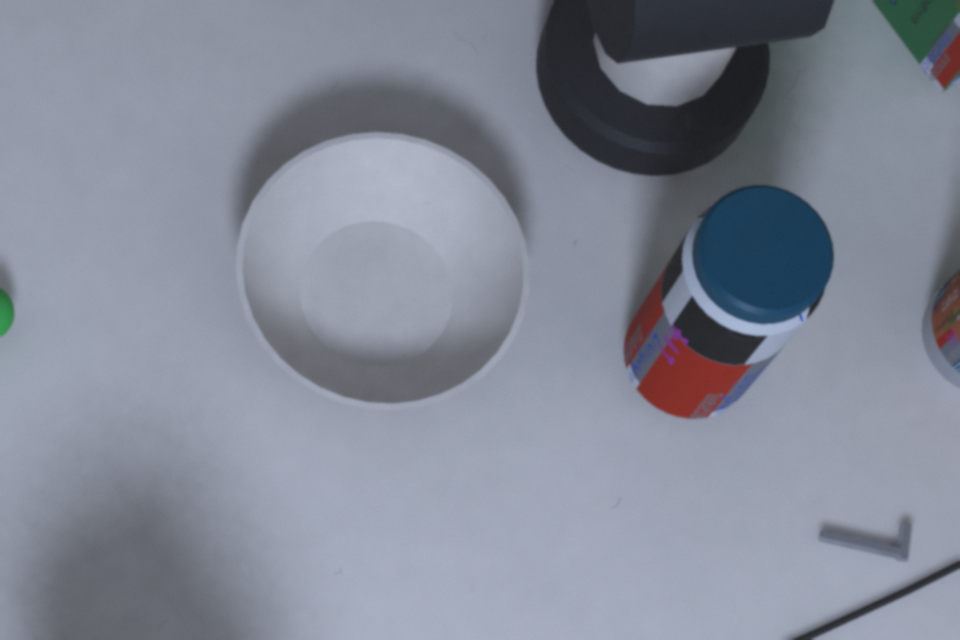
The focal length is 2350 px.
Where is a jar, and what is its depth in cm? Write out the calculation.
Pixel: (728, 301)
Endpoints: (670, 259), (784, 344)
Apparent size = sqrt((784 - 670)**2 + (344 - 259)**2) = 142 px
Physical size ~ 6.0 cm
Depth = focal length * physical size / apparent size = 2350 * 6.0 / 142 = 99.3 cm
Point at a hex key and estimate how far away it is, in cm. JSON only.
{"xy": [872, 545], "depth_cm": 107.5}
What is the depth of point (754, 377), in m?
1.04
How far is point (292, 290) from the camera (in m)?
1.07
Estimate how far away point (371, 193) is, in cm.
108.9
